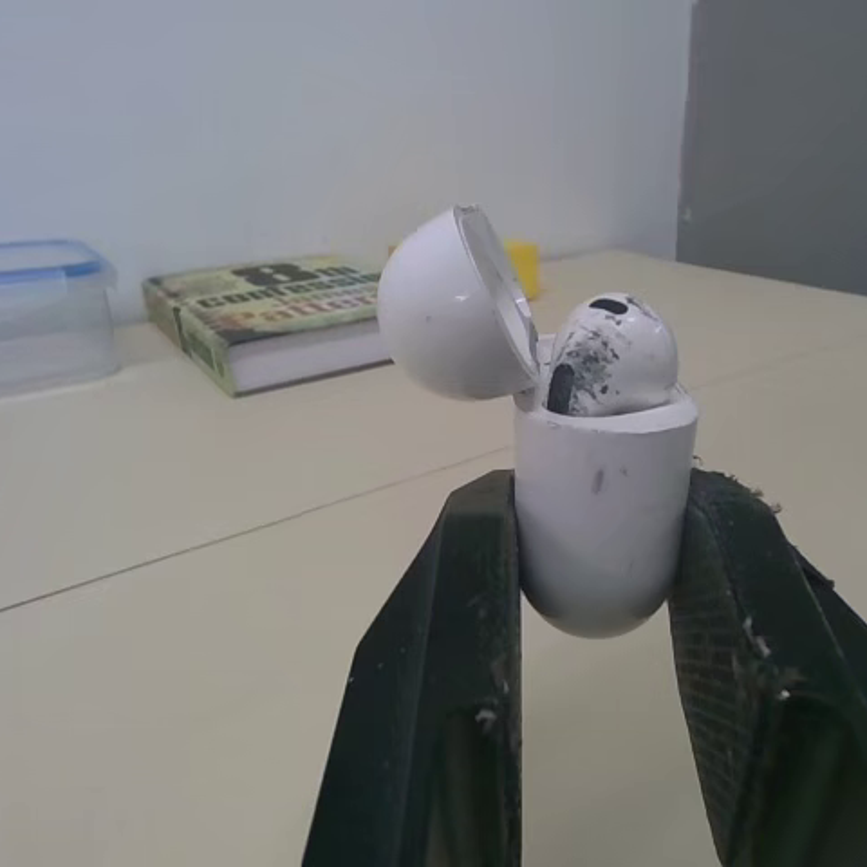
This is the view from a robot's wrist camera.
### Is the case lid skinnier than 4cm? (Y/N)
Y

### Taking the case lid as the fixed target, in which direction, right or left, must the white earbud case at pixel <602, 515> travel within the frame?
Left

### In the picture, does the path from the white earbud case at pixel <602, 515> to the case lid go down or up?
Up

